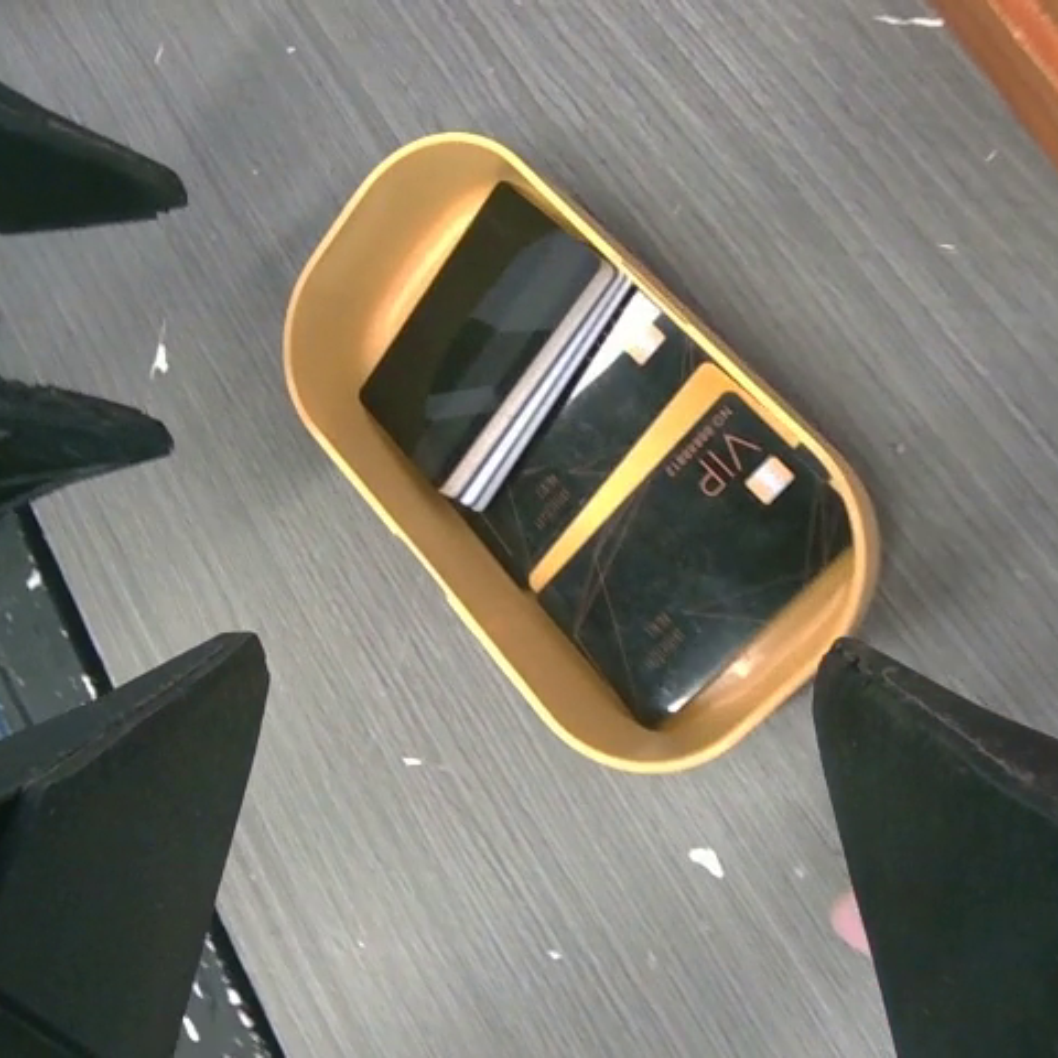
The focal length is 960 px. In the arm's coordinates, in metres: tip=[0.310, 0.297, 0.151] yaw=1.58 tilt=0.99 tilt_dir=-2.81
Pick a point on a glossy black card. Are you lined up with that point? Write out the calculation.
Glossy black card: at (721, 538)
Spot straight below the gripper: (735, 621)
Error right in the picture: about -0.003 m
Error up in the picture: about 0.022 m
Picture right, in the arm's axes = (cos(yaw), sin(yaw)) = (cos(1.58), sin(1.58)) = (-0.009, 1.000)
Picture up, in the arm's axes = (-sin(yaw), cos(yaw)) = (-1.000, -0.009)
Move = error right * picture right + error up * picture up = -0.003 * (-0.009, 1.000) + 0.022 * (-1.000, -0.009) = (-0.022, -0.003) m
Goal = tip + move = (0.310, 0.297) + (-0.022, -0.003) = (0.288, 0.294) m
Distance to move = sqrt((-0.022)^2 + (-0.003)^2) = 0.022 m
Lined up (within 0.02 m)? 0.022 >= 0.02, so no
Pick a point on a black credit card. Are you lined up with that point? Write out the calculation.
Black credit card: at (635, 373)
Spot straight below the gripper: (735, 621)
Error right in the picture: about -0.027 m
Error up in the picture: about 0.070 m
Picture right, in the arm's axes = (cos(yaw), sin(yaw)) = (cos(1.58), sin(1.58)) = (-0.009, 1.000)
Picture up, in the arm's axes = (-sin(yaw), cos(yaw)) = (-1.000, -0.009)
Move = error right * picture right + error up * picture up = -0.027 * (-0.009, 1.000) + 0.070 * (-1.000, -0.009) = (-0.070, -0.028) m
Goal = tip + move = (0.310, 0.297) + (-0.070, -0.028) = (0.240, 0.269) m
Distance to move = sqrt((-0.070)^2 + (-0.028)^2) = 0.075 m
Lined up (within 0.02 m)? 0.075 >= 0.02, so no
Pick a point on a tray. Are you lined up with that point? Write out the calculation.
Tray: at (408, 210)
Spot straight below the gripper: (735, 621)
Error right in the picture: about -0.096 m
Error up in the picture: about 0.124 m
Picture right, in the arm's axes = (cos(yaw), sin(yaw)) = (cos(1.58), sin(1.58)) = (-0.009, 1.000)
Picture up, in the arm's axes = (-sin(yaw), cos(yaw)) = (-1.000, -0.009)
Move = error right * picture right + error up * picture up = -0.096 * (-0.009, 1.000) + 0.124 * (-1.000, -0.009) = (-0.123, -0.097) m
Goal = tip + move = (0.310, 0.297) + (-0.123, -0.097) = (0.187, 0.200) m
Distance to move = sqrt((-0.123)^2 + (-0.097)^2) = 0.157 m
Lined up (within 0.02 m)? 0.157 >= 0.02, so no
